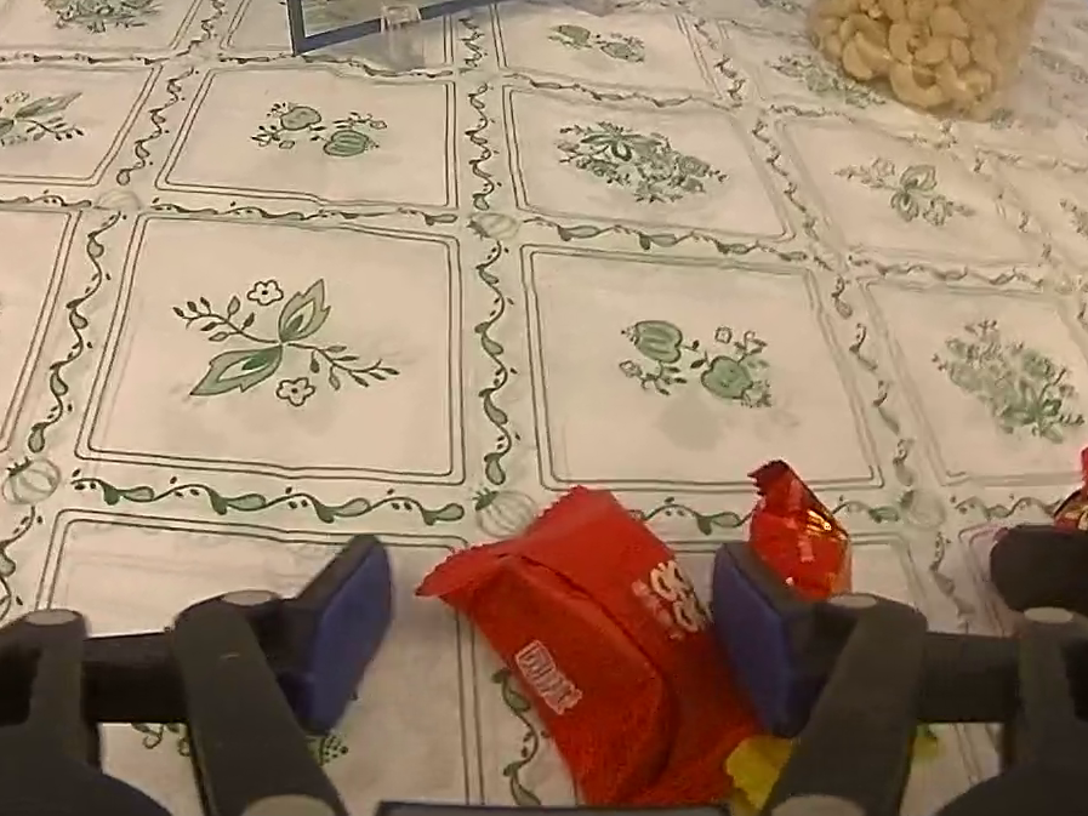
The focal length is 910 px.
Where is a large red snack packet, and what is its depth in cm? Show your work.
Pixel: (587, 604)
Edges: (541, 713), (693, 592)
Apparent size = √((693 − 541)² + (713 − 592)²) = 194 px
Physical size ≈ 3.4 cm
Depth = focal length × physical size ÷ apparent size = 910 × 3.4 ÷ 194 = 15.9 cm
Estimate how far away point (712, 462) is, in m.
0.203
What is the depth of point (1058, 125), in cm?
38.8
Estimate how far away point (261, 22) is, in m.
0.310
